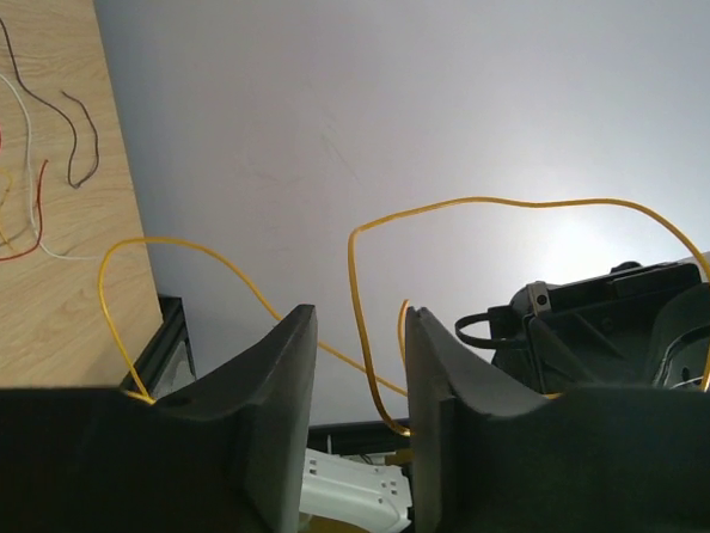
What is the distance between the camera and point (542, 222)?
The camera is 70.3 cm from point (542, 222).

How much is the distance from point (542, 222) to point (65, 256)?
Around 61.7 cm.

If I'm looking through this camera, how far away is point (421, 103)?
Somewhere near 63.2 cm.

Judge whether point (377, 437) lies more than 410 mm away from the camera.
Yes

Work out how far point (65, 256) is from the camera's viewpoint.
It's roughly 43.3 cm from the lens.

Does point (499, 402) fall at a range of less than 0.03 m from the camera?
No

